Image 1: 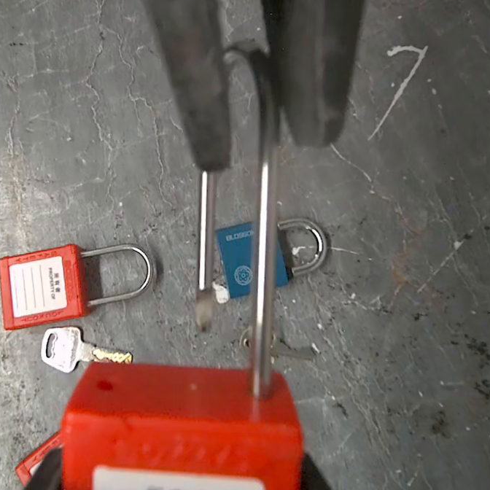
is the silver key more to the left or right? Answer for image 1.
Left.
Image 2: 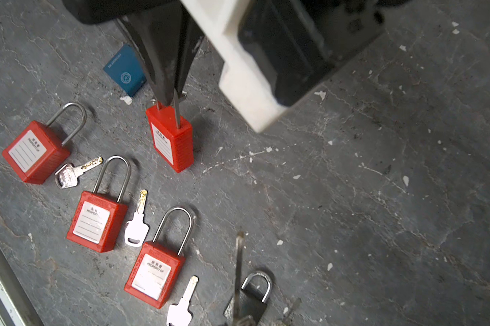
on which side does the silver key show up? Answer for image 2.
Left.
